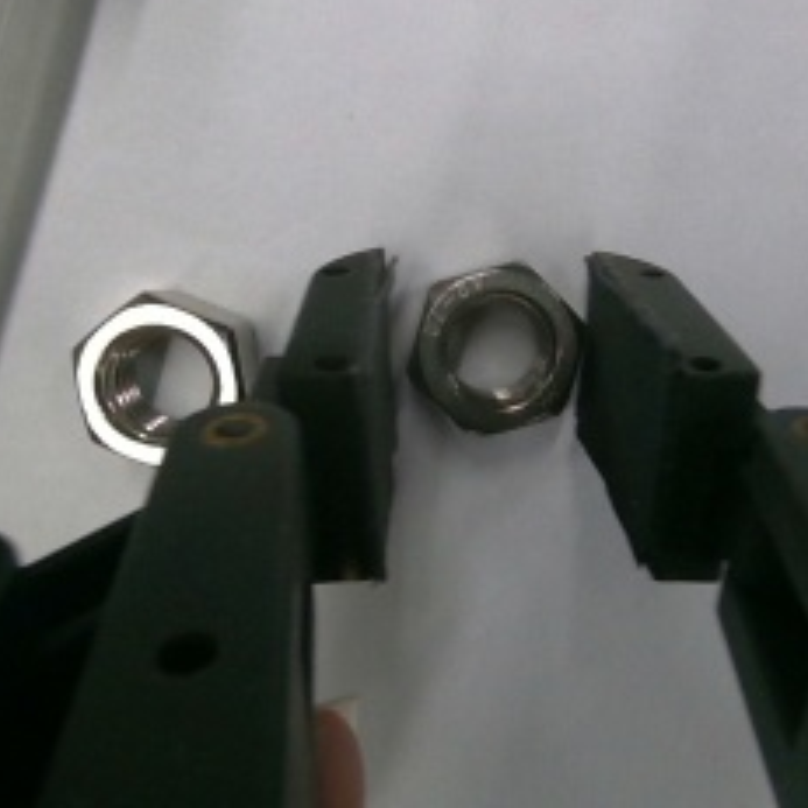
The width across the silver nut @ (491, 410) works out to 20 mm.
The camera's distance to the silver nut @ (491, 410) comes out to 95 mm.
